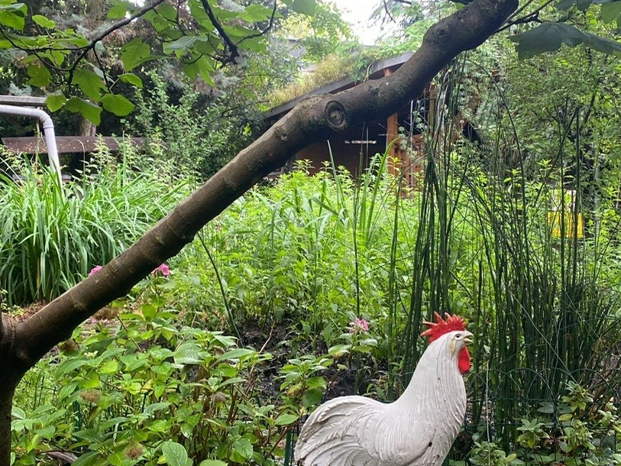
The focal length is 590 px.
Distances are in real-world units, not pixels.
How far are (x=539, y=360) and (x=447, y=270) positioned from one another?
405mm

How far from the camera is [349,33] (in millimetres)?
10480

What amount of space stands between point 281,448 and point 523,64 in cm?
357

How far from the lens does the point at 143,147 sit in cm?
770

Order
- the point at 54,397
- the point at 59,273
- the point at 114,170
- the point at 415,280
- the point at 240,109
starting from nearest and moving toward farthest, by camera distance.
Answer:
the point at 415,280, the point at 54,397, the point at 59,273, the point at 114,170, the point at 240,109

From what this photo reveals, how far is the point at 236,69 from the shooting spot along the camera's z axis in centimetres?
960

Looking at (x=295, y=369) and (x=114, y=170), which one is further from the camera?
(x=114, y=170)

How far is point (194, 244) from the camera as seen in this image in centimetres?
334

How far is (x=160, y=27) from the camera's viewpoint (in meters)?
1.02

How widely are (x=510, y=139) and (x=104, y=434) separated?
1555mm

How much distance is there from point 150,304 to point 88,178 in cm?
394

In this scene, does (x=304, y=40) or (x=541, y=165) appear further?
(x=304, y=40)

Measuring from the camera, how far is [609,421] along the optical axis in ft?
4.87

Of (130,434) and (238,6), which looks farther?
(130,434)

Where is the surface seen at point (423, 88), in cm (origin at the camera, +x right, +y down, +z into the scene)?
(14, -18, 72)

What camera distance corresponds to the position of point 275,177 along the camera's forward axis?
6.73 meters

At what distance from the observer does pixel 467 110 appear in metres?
2.05

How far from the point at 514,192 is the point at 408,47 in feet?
21.1

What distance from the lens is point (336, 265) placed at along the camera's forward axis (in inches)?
105

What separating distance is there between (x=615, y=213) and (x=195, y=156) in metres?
5.68

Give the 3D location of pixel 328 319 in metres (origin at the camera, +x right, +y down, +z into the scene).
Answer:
(0.08, 0.36, 2.44)

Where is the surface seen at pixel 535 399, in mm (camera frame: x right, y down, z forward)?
(671, 494, 1720)

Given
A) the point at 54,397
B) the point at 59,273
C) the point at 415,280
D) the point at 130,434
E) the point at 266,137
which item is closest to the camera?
the point at 266,137
